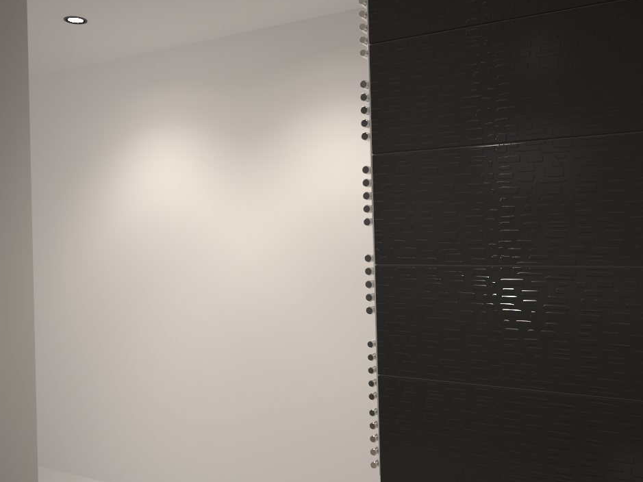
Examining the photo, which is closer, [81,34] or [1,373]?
[1,373]

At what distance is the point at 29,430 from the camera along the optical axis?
1982 millimetres

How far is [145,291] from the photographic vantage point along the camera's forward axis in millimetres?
3506

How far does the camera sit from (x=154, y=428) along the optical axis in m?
3.51

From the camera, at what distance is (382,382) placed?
1545mm

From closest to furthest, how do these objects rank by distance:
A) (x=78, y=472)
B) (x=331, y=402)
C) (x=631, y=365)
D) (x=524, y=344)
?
1. (x=631, y=365)
2. (x=524, y=344)
3. (x=331, y=402)
4. (x=78, y=472)

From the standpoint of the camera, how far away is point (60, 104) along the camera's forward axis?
3.80 meters

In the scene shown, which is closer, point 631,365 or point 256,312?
point 631,365

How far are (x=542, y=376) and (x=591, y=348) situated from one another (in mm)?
123

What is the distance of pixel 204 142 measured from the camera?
327 cm

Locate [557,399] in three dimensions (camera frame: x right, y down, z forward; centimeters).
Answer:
(52, 35, 135)

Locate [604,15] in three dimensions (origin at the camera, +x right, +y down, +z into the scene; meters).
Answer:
(0.60, -0.48, 1.28)

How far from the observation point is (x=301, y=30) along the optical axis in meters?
2.97

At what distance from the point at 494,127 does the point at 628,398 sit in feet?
2.12

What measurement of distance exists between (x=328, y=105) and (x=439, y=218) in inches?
63.0

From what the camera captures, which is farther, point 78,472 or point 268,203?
point 78,472

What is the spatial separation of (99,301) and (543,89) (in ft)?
10.0

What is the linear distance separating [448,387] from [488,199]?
1.50ft

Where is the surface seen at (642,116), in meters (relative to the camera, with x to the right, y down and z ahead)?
(0.66, -0.26, 1.25)

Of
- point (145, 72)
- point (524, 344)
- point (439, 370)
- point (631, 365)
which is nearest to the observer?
point (631, 365)

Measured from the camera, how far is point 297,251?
3.02 m

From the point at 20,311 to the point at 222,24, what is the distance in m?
1.74

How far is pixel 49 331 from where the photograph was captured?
3.90 metres
